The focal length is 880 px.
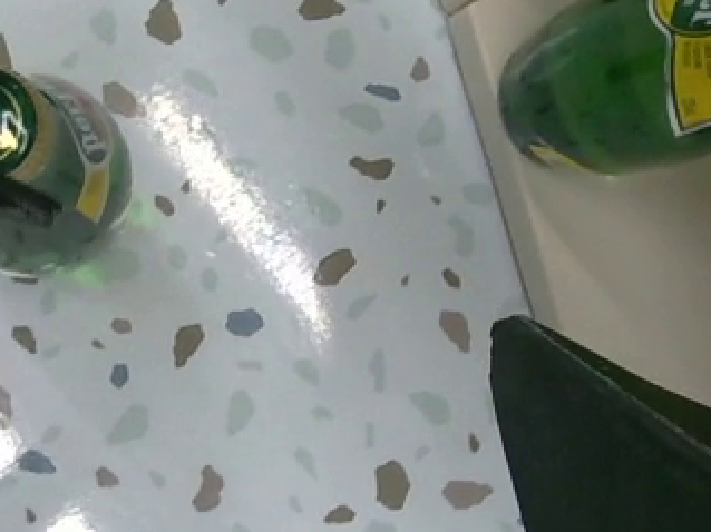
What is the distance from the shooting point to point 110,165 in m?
0.251

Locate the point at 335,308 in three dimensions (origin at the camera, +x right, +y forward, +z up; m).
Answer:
(-0.010, 0.386, -0.018)

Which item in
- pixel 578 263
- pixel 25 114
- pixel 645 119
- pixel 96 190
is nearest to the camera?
pixel 25 114

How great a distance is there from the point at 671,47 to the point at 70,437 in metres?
0.266

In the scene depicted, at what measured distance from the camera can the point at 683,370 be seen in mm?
399

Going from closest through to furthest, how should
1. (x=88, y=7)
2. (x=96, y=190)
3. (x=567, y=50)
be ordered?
(x=96, y=190)
(x=567, y=50)
(x=88, y=7)

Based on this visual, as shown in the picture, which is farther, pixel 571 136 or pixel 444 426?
pixel 444 426

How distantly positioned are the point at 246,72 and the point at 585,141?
5.62 inches

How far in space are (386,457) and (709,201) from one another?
0.180 m

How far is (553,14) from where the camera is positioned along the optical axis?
383 mm

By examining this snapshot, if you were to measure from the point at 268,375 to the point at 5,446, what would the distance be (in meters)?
0.113

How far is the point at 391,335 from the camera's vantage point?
0.392m

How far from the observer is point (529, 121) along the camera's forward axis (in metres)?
0.354

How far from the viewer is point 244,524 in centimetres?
37.5

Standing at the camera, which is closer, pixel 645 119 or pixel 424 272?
pixel 645 119

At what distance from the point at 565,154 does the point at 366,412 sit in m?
0.138

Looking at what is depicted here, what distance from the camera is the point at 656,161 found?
321mm

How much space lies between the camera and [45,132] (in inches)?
7.27

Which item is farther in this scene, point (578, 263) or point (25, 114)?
point (578, 263)

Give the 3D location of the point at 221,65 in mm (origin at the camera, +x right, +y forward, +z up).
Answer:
(-58, 372, 87)

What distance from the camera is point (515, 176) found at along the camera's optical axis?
0.381 meters

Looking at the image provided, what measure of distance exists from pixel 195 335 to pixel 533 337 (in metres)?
0.255

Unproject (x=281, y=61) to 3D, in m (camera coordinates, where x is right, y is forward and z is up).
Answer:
(-0.032, 0.379, 0.089)
